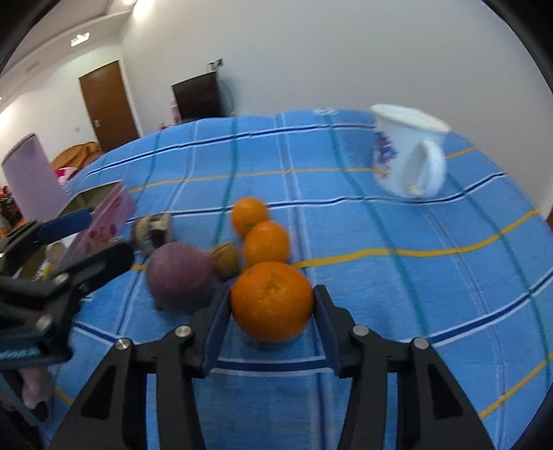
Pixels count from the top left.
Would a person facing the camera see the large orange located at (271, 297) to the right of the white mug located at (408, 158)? yes
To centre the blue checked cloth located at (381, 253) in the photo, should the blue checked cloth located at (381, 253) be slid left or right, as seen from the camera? left
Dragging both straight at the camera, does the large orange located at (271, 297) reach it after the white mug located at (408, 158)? no
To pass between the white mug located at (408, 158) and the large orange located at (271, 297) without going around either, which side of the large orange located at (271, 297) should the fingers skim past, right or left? right
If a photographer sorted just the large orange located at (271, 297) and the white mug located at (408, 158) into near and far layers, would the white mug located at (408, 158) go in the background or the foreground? the background
